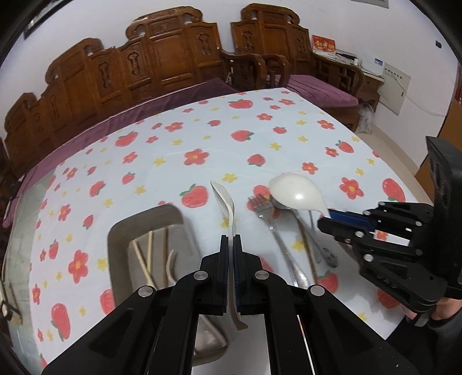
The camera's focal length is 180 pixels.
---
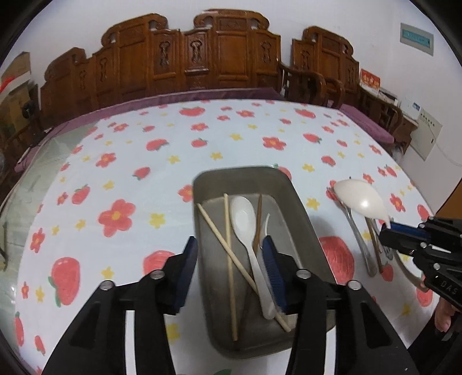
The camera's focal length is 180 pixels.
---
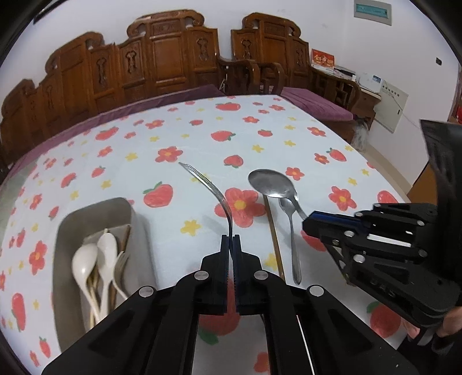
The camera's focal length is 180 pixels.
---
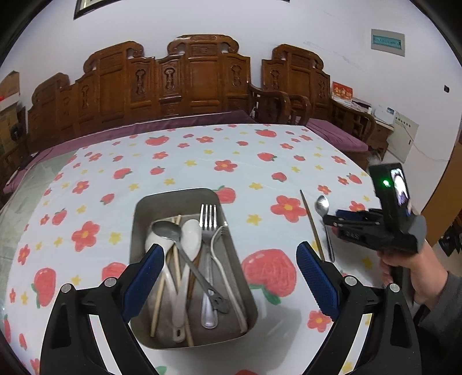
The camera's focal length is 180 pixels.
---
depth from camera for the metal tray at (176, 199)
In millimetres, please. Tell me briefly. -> Its depth is about 266 mm.
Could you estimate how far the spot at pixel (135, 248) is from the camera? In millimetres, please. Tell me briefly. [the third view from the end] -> It's roughly 202 mm from the lens.
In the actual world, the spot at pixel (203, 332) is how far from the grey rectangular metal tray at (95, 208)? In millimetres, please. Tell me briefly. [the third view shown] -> About 192 mm.
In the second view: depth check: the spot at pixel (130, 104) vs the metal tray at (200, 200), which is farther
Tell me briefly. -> The spot at pixel (130, 104) is the farther one.
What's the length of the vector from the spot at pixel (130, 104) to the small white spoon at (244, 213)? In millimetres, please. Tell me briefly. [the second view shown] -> The distance is about 1128 mm.
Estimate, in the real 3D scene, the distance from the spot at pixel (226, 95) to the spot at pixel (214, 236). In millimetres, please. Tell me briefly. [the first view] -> Around 539 mm, point to point.
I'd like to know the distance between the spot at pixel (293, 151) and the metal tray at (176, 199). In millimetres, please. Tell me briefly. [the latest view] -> approx 393 mm
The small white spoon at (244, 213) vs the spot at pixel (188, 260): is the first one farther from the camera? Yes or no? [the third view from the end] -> Yes
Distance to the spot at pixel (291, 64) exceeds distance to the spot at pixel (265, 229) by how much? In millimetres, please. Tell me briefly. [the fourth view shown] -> Roughly 823 mm.
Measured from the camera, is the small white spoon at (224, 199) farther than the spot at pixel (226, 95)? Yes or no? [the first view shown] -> No
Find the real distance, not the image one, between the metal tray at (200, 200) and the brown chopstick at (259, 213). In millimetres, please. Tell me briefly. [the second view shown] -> Best guess: 83 mm.
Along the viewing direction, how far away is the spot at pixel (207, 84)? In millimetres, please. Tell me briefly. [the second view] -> I'd estimate 1024 mm.
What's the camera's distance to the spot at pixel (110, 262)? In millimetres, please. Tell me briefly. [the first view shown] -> Somewhere near 187 mm.
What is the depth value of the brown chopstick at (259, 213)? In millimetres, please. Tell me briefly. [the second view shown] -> About 243 mm from the camera.
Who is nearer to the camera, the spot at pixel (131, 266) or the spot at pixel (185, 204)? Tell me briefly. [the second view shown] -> The nearer one is the spot at pixel (131, 266).
